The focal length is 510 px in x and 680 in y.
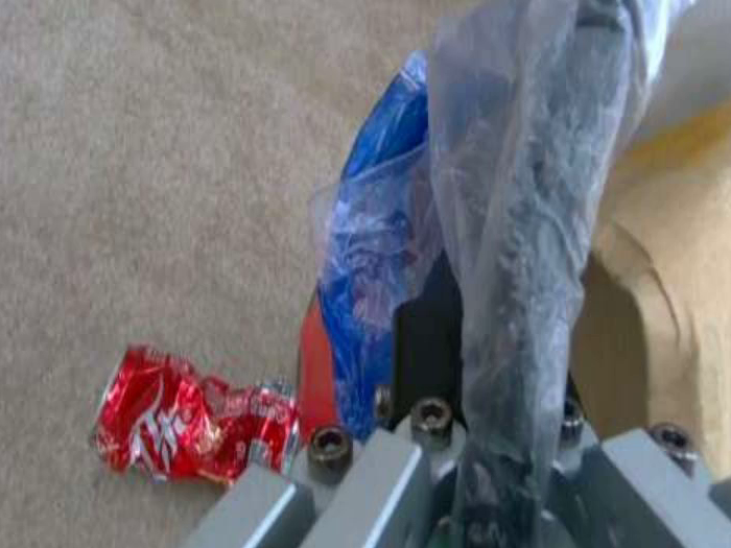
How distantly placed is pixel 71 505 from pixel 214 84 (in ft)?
1.019

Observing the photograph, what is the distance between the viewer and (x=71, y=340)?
37.2cm

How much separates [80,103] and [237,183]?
0.129m

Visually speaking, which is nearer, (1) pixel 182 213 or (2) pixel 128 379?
(2) pixel 128 379

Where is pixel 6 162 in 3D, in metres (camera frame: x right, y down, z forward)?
(-0.259, -0.061, 0.398)

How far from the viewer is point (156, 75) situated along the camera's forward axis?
19.25 inches

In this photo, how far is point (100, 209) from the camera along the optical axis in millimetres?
418

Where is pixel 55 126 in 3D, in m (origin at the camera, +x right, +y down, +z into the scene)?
(-0.240, -0.086, 0.426)

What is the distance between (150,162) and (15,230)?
4.22 inches

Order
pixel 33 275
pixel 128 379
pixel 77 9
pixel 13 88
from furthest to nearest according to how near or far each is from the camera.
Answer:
pixel 77 9
pixel 13 88
pixel 33 275
pixel 128 379

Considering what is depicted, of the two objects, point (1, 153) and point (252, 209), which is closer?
point (1, 153)

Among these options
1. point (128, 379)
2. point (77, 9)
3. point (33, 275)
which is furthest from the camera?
point (77, 9)

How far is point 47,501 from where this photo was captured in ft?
1.084

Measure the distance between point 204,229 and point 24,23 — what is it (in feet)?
0.614

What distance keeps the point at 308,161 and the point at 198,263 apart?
152 millimetres

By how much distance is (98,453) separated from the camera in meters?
0.321

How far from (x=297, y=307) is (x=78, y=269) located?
167 millimetres

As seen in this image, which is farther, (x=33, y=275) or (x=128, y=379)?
(x=33, y=275)

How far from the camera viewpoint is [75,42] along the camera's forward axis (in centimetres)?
46.2

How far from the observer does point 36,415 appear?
1.131 feet

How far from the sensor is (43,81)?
43.5cm

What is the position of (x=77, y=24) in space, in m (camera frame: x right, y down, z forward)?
(-0.247, -0.162, 0.470)

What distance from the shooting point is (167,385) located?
0.343 m
